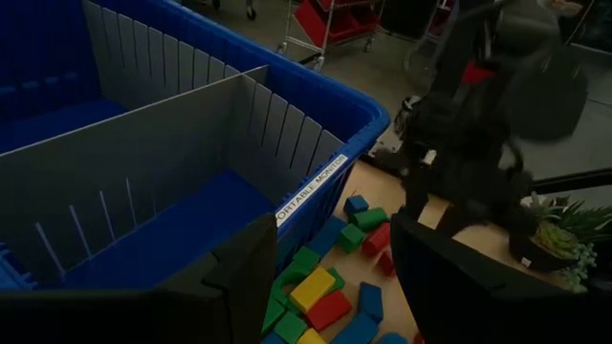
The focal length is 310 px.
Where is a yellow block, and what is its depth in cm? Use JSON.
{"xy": [309, 291], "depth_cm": 39.2}
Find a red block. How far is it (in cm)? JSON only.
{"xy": [332, 307], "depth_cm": 39.7}
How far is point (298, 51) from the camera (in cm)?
332.4
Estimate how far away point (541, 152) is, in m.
2.60
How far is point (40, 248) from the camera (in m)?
0.32
